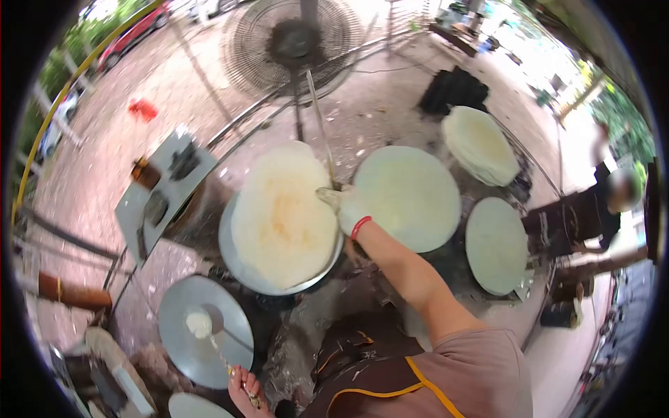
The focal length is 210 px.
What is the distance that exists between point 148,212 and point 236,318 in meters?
0.462

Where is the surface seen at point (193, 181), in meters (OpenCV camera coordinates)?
(-0.458, -0.098, 0.573)

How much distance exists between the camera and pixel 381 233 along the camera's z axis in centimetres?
40.5

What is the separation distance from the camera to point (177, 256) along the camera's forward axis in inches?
52.53

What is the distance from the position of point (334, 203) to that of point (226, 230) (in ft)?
1.377

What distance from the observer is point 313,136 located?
5.710ft

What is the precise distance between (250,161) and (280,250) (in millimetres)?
1289

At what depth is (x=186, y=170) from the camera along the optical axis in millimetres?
567

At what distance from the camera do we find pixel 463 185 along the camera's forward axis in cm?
149.6

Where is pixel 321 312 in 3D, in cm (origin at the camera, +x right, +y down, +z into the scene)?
(-9.5, 64.0, 126.0)

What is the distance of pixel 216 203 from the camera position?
0.751m

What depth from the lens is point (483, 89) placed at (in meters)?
1.470

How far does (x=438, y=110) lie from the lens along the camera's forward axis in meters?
1.777

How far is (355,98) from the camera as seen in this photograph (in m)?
1.979

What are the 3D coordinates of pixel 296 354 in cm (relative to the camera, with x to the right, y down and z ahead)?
(-27.0, 95.7, 119.2)
